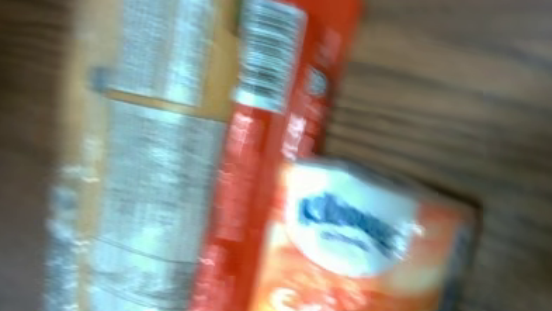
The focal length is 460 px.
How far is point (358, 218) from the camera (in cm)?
11.9
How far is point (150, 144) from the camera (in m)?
0.144
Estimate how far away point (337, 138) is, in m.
0.149
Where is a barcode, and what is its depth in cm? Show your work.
Pixel: (273, 18)
Opposite edges: (255, 106), (277, 2)
Size in pixels = √((277 − 255)² + (106 − 2)²) = 106 px
True size ≈ 3.2 cm
Depth = focal length × true size / size in pixels = 460 × 3.2 / 106 = 13.9 cm
